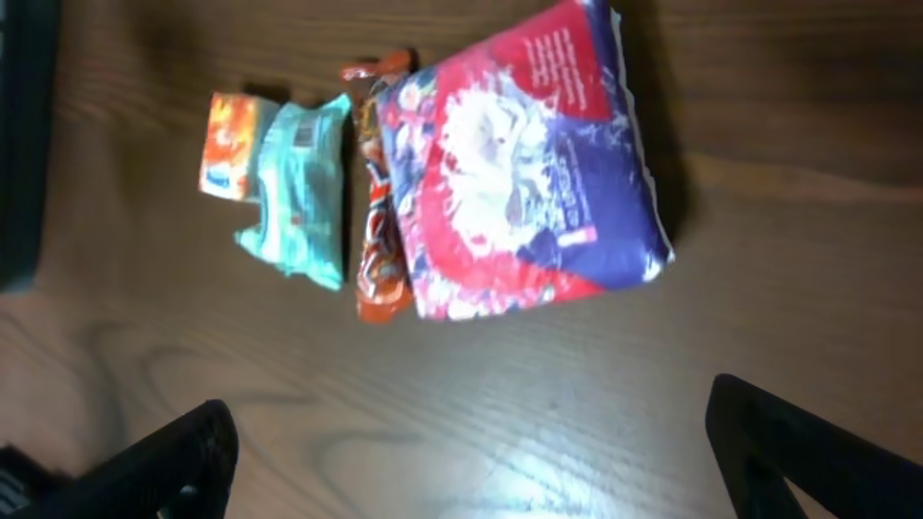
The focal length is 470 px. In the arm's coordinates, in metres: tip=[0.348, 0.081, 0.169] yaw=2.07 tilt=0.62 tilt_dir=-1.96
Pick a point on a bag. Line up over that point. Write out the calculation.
Bag: pixel (527, 165)
Going straight down, the gripper lands at: (591, 333)
Error right in the image: about -0.017 m
Error up in the image: about 0.080 m
Image right, in the arm's axes = (cos(yaw), sin(yaw)) = (cos(2.07), sin(2.07)) = (-0.479, 0.878)
Image up, in the arm's axes = (-sin(yaw), cos(yaw)) = (-0.878, -0.479)
Move = error right * image right + error up * image up = -0.017 * (-0.479, 0.878) + 0.080 * (-0.878, -0.479) = (-0.062, -0.053) m
Goal = tip + move = (0.348, 0.081) + (-0.062, -0.053) = (0.286, 0.028) m
Distance to move = sqrt((-0.062)^2 + (-0.053)^2) = 0.082 m
Lined up already (within 0.02 m)? 0.082 >= 0.02, so no
